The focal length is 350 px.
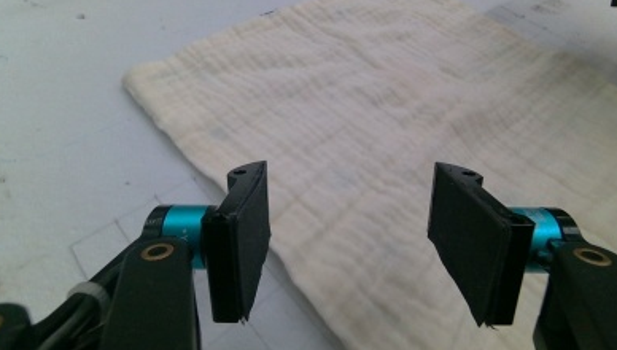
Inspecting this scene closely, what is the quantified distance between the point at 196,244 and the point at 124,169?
127mm

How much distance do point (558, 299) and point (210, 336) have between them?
0.119 m

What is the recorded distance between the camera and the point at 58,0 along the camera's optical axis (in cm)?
26.8

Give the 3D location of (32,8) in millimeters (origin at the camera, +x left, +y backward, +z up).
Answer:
(206, -258, 124)

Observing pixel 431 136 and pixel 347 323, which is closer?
pixel 347 323

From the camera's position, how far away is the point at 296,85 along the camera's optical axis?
238 mm

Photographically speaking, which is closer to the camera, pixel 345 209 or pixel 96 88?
pixel 345 209

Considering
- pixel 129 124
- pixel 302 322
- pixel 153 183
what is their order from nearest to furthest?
pixel 302 322 → pixel 153 183 → pixel 129 124

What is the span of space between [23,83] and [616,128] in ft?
1.331

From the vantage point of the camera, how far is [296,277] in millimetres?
155

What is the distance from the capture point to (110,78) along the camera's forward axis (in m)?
0.221

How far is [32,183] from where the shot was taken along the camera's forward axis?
0.556 feet

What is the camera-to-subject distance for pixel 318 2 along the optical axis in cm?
32.2

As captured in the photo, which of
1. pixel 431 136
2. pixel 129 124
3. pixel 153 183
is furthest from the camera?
pixel 431 136

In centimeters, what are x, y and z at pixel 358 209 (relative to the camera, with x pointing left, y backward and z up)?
(-2.6, -18.1, -1.8)

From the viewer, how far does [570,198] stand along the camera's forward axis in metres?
0.202

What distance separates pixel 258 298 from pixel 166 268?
0.301 feet

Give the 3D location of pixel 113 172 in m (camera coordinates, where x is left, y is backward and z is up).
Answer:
(0.100, -0.178, 0.001)

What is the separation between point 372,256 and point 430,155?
0.082 m

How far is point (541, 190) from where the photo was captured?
203mm

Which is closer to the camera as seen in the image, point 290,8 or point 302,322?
point 302,322

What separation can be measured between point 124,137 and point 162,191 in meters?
0.045

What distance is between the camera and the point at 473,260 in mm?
80
